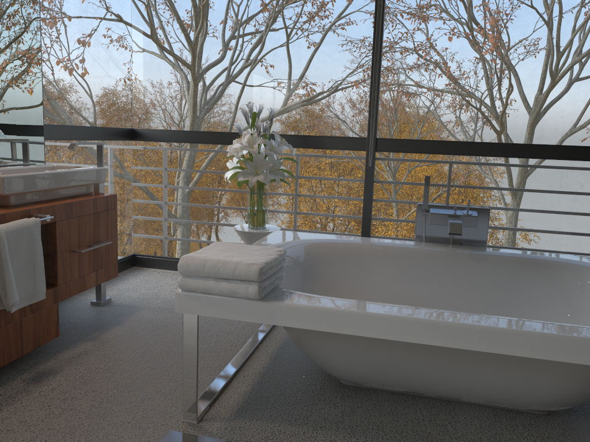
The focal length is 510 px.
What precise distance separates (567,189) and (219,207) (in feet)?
16.4

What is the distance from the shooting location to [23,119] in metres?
2.79

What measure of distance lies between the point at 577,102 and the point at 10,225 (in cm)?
466

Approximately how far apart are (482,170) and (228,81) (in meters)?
8.88

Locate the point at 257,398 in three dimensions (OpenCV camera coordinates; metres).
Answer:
(-0.15, 0.75, 2.09)

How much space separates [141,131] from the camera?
12.7 feet

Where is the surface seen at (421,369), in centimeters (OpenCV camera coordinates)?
(48, 59, 195)

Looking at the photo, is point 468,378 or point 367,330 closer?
point 367,330

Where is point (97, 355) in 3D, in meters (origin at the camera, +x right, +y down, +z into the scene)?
(-0.94, 0.67, 2.43)

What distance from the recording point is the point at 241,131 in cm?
323

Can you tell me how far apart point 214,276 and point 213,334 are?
42.0 inches

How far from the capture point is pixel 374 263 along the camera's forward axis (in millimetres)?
2782

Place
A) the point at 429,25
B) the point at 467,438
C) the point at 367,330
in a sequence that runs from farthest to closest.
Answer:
the point at 429,25, the point at 467,438, the point at 367,330

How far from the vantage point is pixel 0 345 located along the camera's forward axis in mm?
2143

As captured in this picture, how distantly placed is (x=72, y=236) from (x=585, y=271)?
2530 millimetres

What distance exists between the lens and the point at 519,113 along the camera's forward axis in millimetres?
4827

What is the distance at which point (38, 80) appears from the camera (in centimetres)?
288

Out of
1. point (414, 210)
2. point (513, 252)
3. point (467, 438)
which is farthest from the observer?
point (414, 210)

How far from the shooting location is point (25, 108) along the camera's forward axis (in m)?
2.79

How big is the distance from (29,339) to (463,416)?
6.23ft

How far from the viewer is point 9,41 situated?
2.63 meters

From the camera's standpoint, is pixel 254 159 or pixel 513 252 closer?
pixel 513 252

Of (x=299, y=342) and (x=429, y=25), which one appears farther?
(x=429, y=25)
